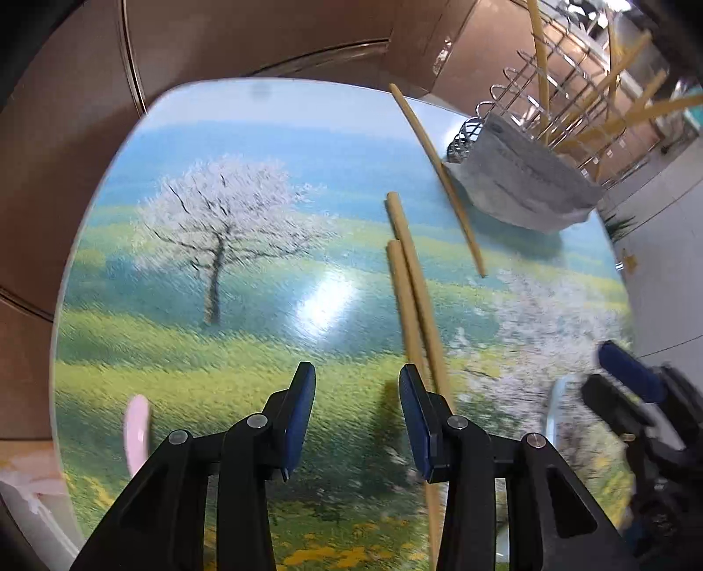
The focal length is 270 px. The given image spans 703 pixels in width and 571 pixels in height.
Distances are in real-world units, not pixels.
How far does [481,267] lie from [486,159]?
0.249 ft

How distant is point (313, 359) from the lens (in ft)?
0.430

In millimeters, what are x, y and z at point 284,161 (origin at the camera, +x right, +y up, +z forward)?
(-51, 96, 167)

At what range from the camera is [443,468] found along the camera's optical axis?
0.203 ft

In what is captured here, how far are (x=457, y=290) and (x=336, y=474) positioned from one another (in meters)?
0.129

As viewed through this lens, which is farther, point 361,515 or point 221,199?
point 221,199

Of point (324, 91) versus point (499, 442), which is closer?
point (499, 442)

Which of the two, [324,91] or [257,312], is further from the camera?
[324,91]

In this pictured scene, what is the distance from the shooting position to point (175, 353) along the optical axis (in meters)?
0.114

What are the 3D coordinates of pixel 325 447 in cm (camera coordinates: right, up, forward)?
(-1.6, -7.3, 11.8)

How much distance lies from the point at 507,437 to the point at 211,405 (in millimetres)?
175

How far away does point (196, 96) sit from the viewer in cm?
17.2

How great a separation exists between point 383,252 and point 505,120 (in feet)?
0.393

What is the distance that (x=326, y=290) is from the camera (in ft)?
0.474

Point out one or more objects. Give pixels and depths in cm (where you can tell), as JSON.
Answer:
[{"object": "pink spoon", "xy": [136, 431]}, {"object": "single chopstick", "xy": [452, 195], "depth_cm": 19.0}]

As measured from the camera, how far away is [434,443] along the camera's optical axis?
6.9 centimetres

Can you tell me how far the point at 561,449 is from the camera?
145 mm

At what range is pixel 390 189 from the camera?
179 millimetres
